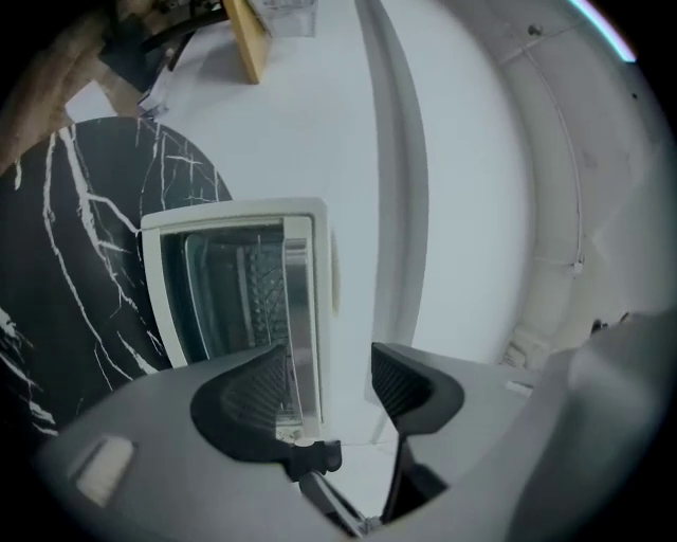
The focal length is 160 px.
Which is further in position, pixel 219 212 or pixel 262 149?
pixel 262 149

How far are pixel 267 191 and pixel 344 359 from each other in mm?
959

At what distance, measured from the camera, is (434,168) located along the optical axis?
57.5 centimetres

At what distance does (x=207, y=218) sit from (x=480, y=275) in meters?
1.218

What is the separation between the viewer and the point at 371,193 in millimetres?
699

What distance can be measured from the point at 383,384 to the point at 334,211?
0.684m

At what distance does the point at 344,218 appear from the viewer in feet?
2.287

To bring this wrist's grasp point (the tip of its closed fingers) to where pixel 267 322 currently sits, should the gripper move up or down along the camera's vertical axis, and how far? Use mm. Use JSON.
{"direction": "down", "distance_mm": 96}

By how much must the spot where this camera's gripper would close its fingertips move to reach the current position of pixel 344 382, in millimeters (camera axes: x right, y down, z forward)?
(55, 692, 790)

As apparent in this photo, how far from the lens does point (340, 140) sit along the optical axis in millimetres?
616

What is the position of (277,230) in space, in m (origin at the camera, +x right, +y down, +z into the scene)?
(-0.066, -0.044, 0.177)

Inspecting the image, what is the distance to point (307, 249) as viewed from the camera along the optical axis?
0.165 m

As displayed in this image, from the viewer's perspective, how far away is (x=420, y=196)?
634mm

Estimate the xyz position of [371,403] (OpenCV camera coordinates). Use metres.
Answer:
(0.269, 0.987, 0.932)

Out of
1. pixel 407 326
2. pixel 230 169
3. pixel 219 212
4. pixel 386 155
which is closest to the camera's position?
pixel 219 212

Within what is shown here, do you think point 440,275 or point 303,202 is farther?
point 440,275

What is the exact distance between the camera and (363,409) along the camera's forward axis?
910 millimetres

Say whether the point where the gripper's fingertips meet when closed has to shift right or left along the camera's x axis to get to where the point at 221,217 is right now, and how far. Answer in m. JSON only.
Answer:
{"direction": "left", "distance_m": 0.131}

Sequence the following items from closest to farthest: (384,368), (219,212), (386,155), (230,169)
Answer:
(384,368) < (219,212) < (230,169) < (386,155)

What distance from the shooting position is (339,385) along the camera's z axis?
898 millimetres

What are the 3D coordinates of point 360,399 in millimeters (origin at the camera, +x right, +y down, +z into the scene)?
(186, 962, 958)

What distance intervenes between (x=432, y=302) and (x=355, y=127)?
92.9 centimetres

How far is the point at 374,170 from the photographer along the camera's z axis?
0.679m

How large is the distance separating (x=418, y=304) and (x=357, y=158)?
741 mm

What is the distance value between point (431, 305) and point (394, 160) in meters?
0.751

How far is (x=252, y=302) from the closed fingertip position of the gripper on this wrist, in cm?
35.7
